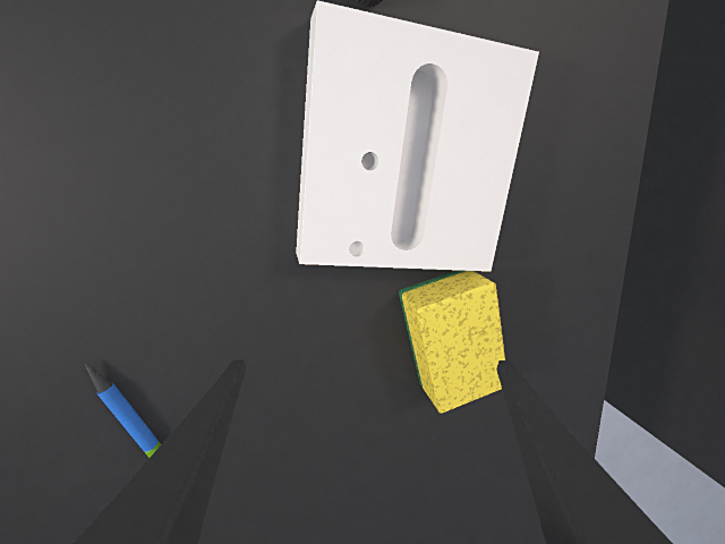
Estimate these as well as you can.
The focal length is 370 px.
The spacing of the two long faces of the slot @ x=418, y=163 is 2.3 cm.
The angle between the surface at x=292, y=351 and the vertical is 90°.
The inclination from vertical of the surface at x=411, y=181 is 90°.
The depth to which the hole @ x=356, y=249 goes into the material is 0.4 cm.
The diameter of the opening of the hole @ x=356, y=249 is 1.1 cm.
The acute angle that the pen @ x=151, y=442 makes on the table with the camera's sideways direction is 70°.
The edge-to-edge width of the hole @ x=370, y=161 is 1.1 cm.
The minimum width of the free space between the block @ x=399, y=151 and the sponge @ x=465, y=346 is 0.5 cm.
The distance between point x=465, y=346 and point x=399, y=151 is 14.6 cm.
